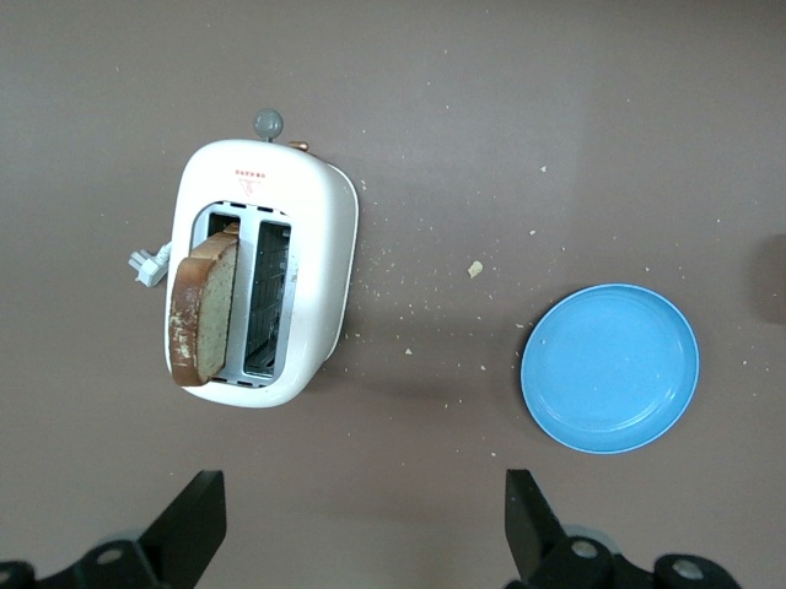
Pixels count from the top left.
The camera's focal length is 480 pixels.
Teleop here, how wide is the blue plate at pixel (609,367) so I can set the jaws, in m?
Something like 0.194 meters.
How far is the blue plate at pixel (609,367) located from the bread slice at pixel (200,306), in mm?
That's roughly 446 millimeters.
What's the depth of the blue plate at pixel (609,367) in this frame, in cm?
That's 54.6 centimeters.
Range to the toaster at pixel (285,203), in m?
Maybe 0.371 meters.
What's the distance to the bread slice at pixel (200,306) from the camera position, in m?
I'd estimate 0.319 meters.
